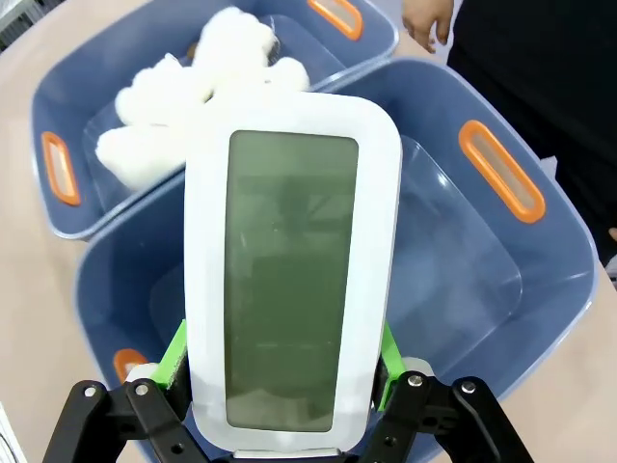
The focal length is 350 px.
In this photo, of point (229, 205) and point (104, 271), the more distant one is point (104, 271).
In this image, the depth of point (444, 183) is roughly 26.4 cm.
In this photo, of point (469, 208) and point (213, 382), the one closer to the camera is point (213, 382).
Point (294, 358) is at a depth of 10.9 cm.
The distance from the camera to point (236, 206) is 10.2 cm.
Going straight from point (104, 271) to point (213, 382) covers 13.3 cm.
